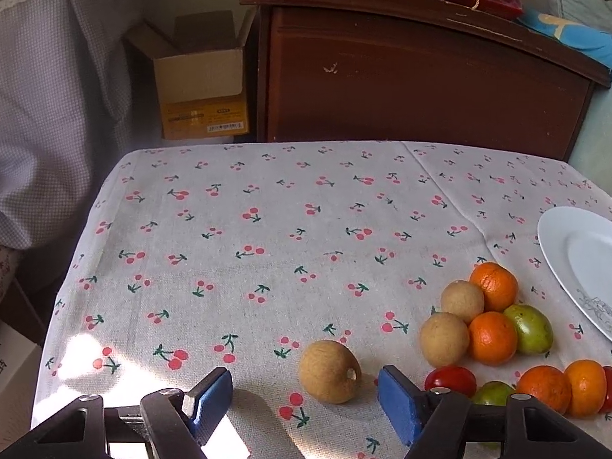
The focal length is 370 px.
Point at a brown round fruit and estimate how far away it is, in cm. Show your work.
Position in the image: (330, 372)
Edges: (298, 372), (361, 372)
Size in pixels = 361 - 298 = 63 px
True size ≈ 2.7 cm
Depth = focal length * true size / size in pixels = 370 * 2.7 / 63 = 15.9 cm
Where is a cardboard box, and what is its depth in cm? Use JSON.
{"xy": [198, 66], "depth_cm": 41.5}
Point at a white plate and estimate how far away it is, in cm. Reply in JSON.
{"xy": [608, 272], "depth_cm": 24.9}
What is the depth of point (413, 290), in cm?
22.1
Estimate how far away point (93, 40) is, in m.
0.313
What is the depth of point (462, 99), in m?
0.363
